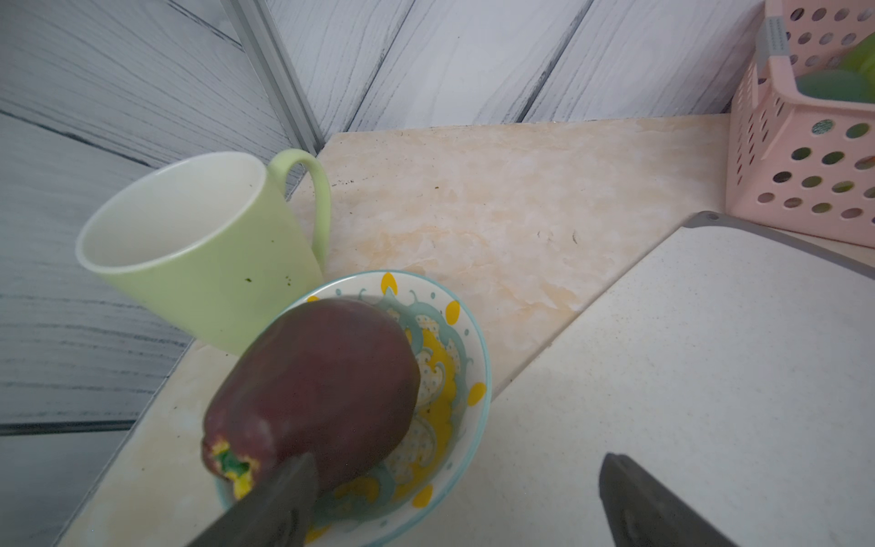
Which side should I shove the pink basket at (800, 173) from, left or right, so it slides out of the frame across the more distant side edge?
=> right
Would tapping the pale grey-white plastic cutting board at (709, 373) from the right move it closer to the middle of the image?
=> yes
